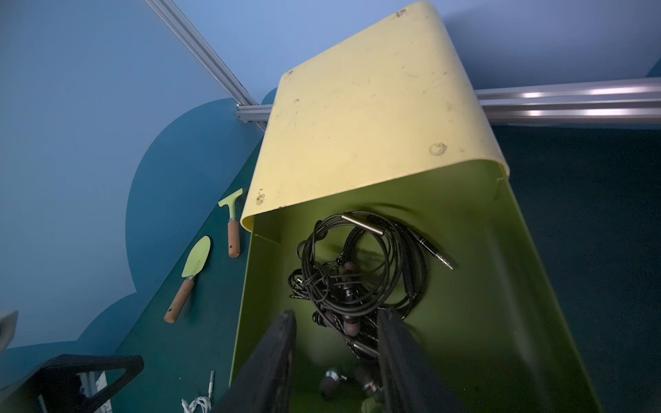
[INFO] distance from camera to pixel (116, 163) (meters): 0.532
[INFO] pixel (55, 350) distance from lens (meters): 0.514
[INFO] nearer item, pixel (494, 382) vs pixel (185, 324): pixel (494, 382)
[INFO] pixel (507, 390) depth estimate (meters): 0.125
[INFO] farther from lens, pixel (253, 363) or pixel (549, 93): pixel (549, 93)
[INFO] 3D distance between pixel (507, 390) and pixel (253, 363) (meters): 0.142
